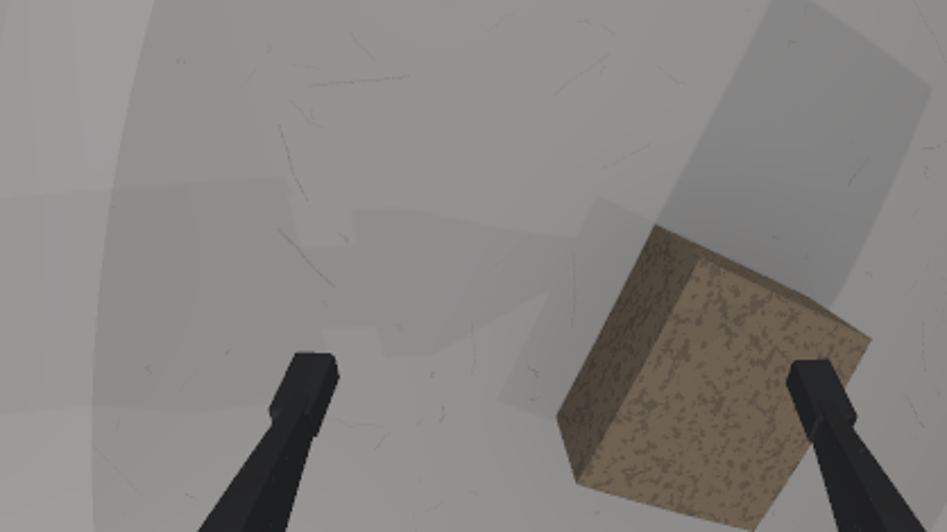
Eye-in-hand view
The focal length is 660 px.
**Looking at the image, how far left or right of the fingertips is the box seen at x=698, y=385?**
3.3 cm to the right.

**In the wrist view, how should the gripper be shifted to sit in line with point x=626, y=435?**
1.5 cm to the right; 2.9 cm down.

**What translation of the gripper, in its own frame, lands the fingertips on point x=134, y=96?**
11.7 cm to the left; 4.7 cm up; 5.0 cm forward.

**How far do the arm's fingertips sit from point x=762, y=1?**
11.6 cm.

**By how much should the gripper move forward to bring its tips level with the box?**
1.6 cm.

